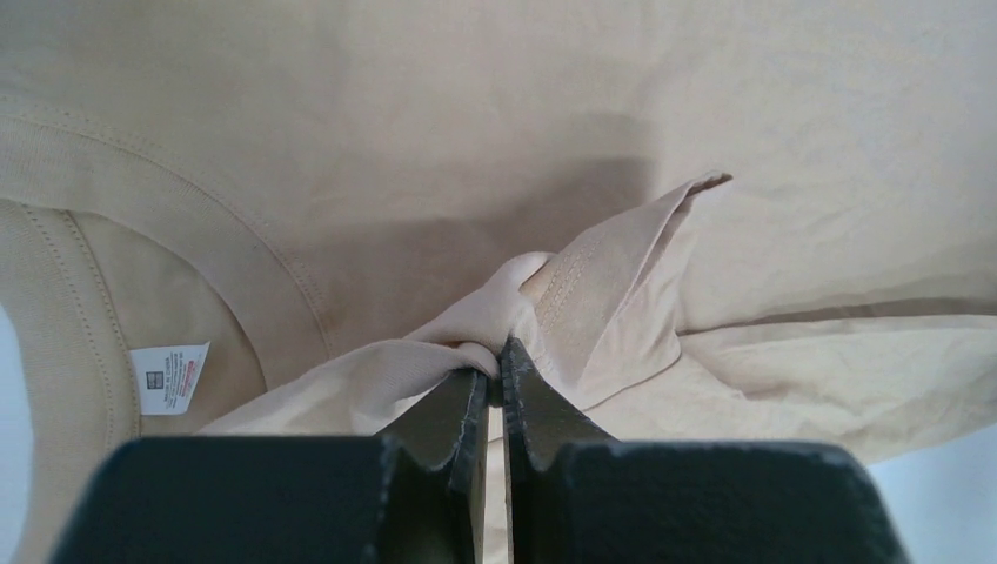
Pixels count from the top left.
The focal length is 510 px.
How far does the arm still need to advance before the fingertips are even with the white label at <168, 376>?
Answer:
11 mm
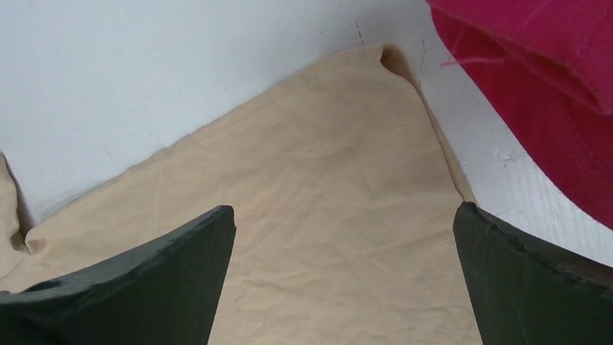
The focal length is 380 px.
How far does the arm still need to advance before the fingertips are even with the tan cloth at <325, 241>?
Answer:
45 mm
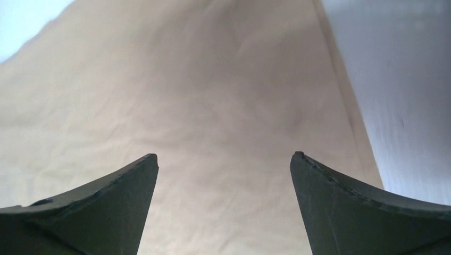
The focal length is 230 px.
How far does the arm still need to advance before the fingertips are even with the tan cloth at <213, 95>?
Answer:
54 mm
